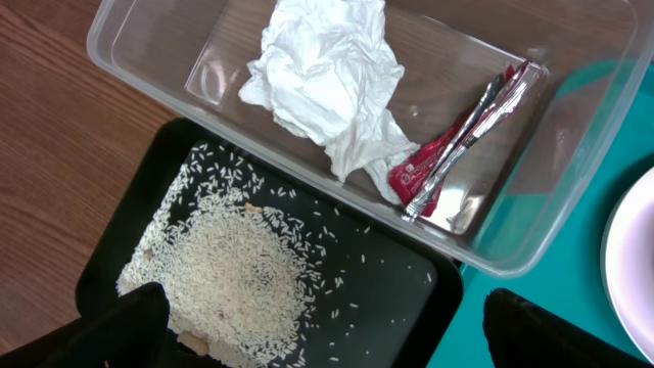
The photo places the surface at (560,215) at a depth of 17.6 cm.
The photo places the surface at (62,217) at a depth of 32.7 cm.
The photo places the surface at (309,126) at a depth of 27.6 cm.
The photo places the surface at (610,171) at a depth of 26.1 cm.
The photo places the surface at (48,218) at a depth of 32.9 cm.
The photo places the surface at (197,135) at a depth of 30.7 cm.
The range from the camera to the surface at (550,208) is 18.2 cm.
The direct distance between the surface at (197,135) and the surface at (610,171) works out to 35.1 cm.
